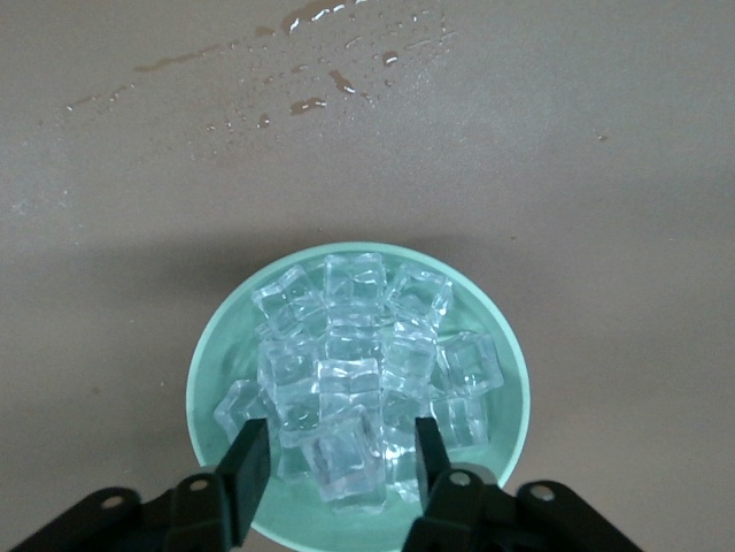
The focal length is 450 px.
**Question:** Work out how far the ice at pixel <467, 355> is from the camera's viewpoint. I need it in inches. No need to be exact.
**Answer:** 7

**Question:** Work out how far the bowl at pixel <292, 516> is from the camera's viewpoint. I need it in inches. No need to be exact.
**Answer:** 7

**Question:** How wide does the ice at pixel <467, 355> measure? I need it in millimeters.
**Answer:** 23

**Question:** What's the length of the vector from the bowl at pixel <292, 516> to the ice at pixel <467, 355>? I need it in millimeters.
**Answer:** 102

